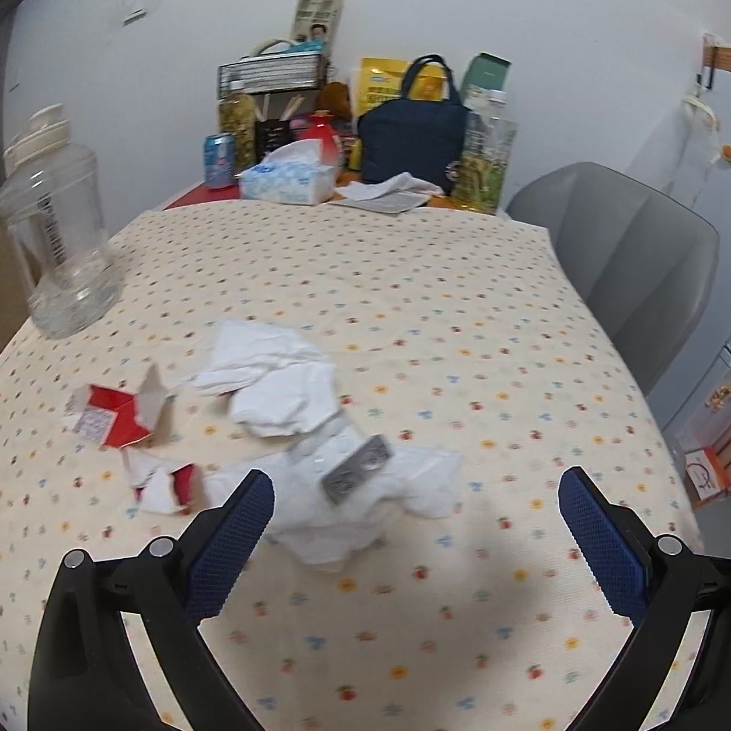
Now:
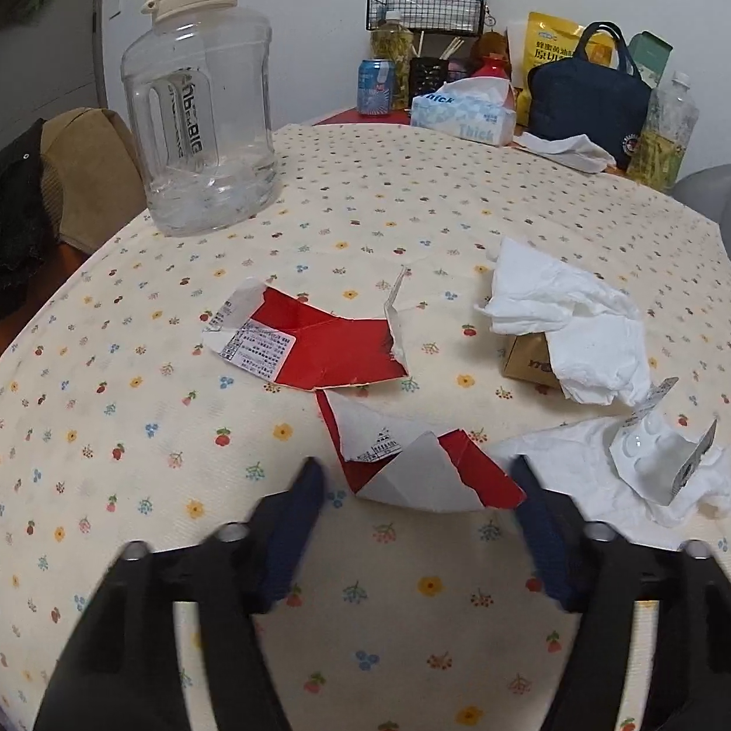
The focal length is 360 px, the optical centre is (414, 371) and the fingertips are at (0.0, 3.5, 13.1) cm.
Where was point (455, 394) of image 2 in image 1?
[204, 439]
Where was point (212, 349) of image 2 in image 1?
[69, 427]
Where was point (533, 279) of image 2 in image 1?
[236, 351]
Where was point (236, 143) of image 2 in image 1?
[84, 255]
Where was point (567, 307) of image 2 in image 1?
[258, 367]
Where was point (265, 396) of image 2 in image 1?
[98, 454]
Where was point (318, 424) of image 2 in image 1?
[123, 468]
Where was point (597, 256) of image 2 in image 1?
[361, 301]
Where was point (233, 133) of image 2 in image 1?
[80, 248]
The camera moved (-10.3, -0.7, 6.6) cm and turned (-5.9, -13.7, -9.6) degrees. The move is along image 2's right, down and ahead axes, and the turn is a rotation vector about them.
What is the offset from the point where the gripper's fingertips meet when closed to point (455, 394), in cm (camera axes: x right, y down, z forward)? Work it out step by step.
In image 1: (204, 439)
Lens distortion: too large to triangulate
Depth by eye ~ 15.4 cm
Right of the camera = (x - centre x) * depth / focal length = (455 - 414) * 15.4 / 360 = 1.8 cm
Down from the camera = (y - centre y) * depth / focal length = (394 - 371) * 15.4 / 360 = 1.0 cm
Offset = (right, down, depth) - fingertips = (1.8, 1.0, 15.4) - (0.0, 3.5, 13.1) = (1.8, -2.5, 2.3) cm
Between the fingers? no
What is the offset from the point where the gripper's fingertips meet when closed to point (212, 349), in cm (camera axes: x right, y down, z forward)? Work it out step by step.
In image 1: (69, 427)
Lens distortion: too large to triangulate
Depth by eye ~ 14.6 cm
Right of the camera ~ -9.3 cm
Down from the camera ~ -1.0 cm
Offset = (right, down, depth) - fingertips = (-9.3, -1.0, 14.6) - (0.0, 3.5, 13.1) = (-9.3, -4.5, 1.5) cm
Between the fingers? no
